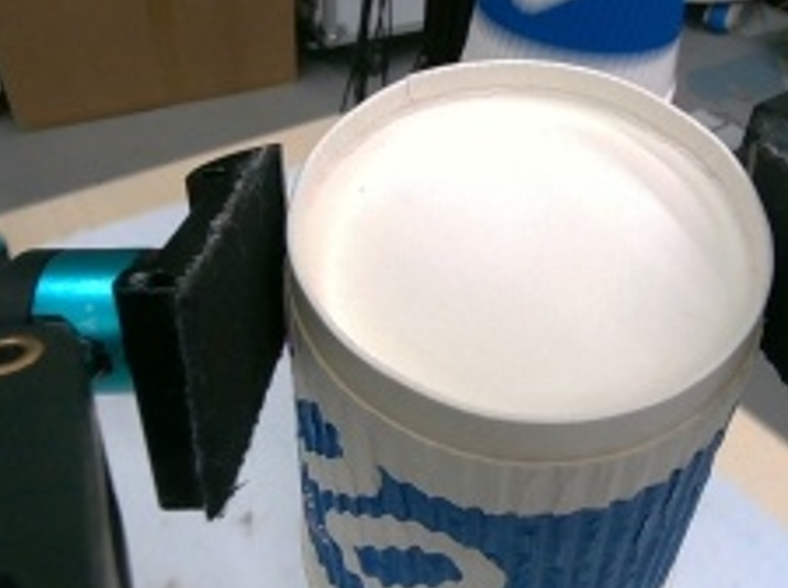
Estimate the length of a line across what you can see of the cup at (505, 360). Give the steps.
True size: about 5.4 cm
Edge pixels: (292, 360), (751, 360)
Apparent size = 751 - 292 = 459 px
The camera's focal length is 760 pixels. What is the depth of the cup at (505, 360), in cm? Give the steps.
Distance = focal length * true size / apparent size = 760 * 5.4 / 459 = 8.9 cm
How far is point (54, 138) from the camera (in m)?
1.849
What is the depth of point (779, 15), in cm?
291.3
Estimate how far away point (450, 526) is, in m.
0.088
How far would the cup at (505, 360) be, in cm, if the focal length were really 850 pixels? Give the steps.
Distance = focal length * true size / apparent size = 850 * 5.4 / 459 = 10.0 cm
